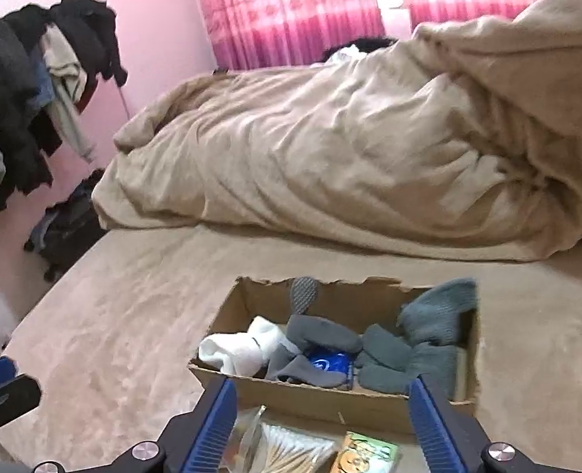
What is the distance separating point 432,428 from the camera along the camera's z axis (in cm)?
8.6

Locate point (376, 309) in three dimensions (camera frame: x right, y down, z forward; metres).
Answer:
(0.086, 0.073, 0.355)

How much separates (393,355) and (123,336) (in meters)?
0.38

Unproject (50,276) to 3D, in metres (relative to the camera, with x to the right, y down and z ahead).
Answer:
(-1.280, 0.161, 1.609)

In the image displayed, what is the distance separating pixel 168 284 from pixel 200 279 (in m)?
0.06

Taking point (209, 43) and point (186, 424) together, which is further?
point (209, 43)

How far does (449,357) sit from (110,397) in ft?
1.30

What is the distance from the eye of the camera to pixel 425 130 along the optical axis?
421 mm

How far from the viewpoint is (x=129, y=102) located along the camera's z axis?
6.718ft

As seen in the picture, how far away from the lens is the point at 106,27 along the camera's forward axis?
1.47 m

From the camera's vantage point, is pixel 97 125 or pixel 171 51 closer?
pixel 97 125

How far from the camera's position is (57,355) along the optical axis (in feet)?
1.55

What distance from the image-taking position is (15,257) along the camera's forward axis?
144.5 centimetres

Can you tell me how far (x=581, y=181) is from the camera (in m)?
0.36

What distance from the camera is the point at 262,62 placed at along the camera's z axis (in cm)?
272.7

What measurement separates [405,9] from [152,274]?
2.59 meters

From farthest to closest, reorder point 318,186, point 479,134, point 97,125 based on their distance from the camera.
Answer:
point 97,125 > point 318,186 > point 479,134
